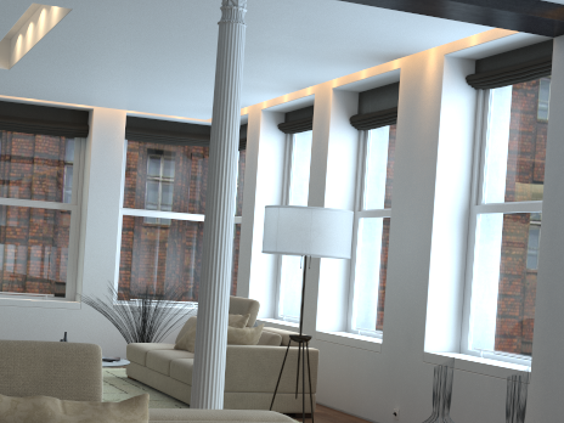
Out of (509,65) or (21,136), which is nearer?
(509,65)

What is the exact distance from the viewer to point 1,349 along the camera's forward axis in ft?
11.7

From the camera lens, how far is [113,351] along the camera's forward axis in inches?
510

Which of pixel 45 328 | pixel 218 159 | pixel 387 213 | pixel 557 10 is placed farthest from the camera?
pixel 45 328

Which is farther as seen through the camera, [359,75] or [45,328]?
[45,328]

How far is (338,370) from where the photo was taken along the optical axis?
9.76 metres

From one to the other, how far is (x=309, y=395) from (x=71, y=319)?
183 inches

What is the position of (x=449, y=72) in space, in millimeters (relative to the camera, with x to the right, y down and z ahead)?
(1307, -1084, 8536)

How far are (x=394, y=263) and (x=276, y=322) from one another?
2614 mm

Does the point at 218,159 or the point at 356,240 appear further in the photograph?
the point at 356,240

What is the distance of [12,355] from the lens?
3570 mm

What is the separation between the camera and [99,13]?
25.9 feet

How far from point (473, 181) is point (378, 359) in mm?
1709

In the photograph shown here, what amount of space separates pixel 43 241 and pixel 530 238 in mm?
6974

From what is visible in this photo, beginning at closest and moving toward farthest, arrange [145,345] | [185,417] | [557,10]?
[185,417], [557,10], [145,345]

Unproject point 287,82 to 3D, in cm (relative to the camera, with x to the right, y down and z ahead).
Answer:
(5, -121, 1019)

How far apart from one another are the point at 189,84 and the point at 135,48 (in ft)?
5.56

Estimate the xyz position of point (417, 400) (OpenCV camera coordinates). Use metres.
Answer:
(1.07, 1.49, 8.42)

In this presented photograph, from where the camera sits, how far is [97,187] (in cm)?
1293

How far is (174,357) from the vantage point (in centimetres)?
965

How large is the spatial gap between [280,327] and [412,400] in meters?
2.83

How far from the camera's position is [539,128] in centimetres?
791

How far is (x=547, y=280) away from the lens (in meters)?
7.04
